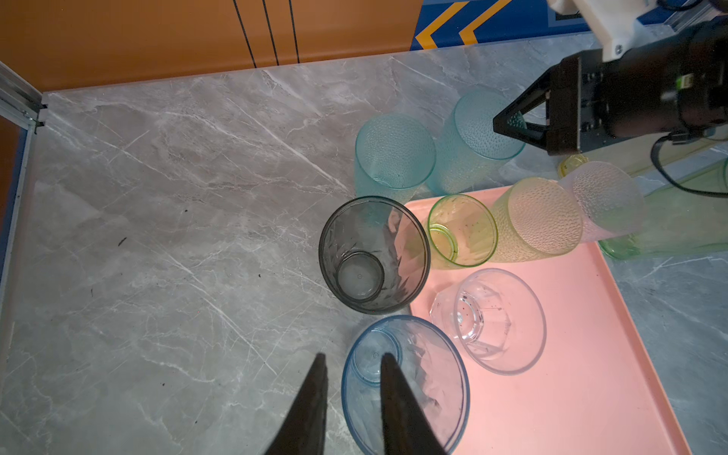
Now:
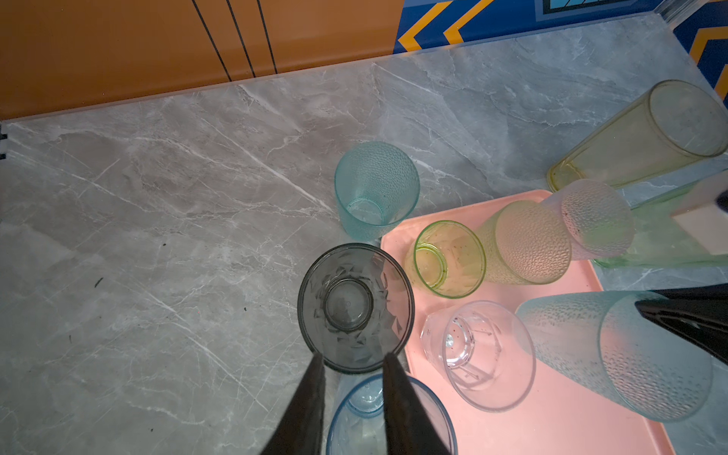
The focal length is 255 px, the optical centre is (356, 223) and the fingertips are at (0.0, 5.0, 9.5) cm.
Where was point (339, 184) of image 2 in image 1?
[358, 150]
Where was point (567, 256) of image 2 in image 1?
[579, 228]
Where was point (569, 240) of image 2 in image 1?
[580, 213]
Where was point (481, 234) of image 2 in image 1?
[493, 209]
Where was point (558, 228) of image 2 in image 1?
[570, 204]
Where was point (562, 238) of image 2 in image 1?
[573, 210]
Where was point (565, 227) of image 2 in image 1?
[576, 204]
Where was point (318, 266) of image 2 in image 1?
[334, 225]
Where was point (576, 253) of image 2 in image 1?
[587, 230]
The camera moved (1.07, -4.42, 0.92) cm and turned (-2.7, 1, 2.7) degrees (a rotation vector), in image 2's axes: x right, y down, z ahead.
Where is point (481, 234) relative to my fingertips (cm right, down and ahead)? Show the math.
In image 1: (493, 209)
Lens distortion: small
Without the rotation = (493, 209) rotated by (2.7, -1, -2.7) degrees = (487, 191)
Disparity in y = 191 - 234 = -43 px
Pixels from centre = 191 - 223 = -32 px
Depth = (focal length · move down - pixels from centre · move ahead) / disparity = (255 · (-4.42) - (-32) · 0.92) / (-43) = (-1127.1 - (-29.44)) / (-43) = -1097.66 / (-43) = 25.5 cm
Right of the camera = (x - centre x) · depth / focal length = (481 - 356) · 25.5 / 255 = 12.5 cm
Down from the camera = (y - centre y) · depth / focal length = (234 - 223) · 25.5 / 255 = 1.1 cm
From the fingertips = (right, down, depth) - fingertips = (12.5, 1.1, 25.5) - (0.0, 5.0, 9.5) = (12.5, -3.9, 16.0) cm
Between the fingers? no
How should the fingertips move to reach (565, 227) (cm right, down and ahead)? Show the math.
In image 1: (576, 204)
Lens distortion: small
Without the rotation = (576, 204) rotated by (2.7, -1, -2.7) degrees = (568, 182)
Disparity in y = 182 - 227 = -45 px
Pixels from centre = 182 - 223 = -41 px
Depth = (focal length · move down - pixels from centre · move ahead) / disparity = (255 · (-4.42) - (-41) · 0.92) / (-45) = (-1127.1 - (-37.72)) / (-45) = -1089.38 / (-45) = 24.2 cm
Right of the camera = (x - centre x) · depth / focal length = (565 - 356) · 24.2 / 255 = 19.8 cm
Down from the camera = (y - centre y) · depth / focal length = (227 - 223) · 24.2 / 255 = 0.4 cm
From the fingertips = (right, down, depth) - fingertips = (19.8, 0.4, 24.2) - (0.0, 5.0, 9.5) = (19.8, -4.6, 14.7) cm
Between the fingers? no
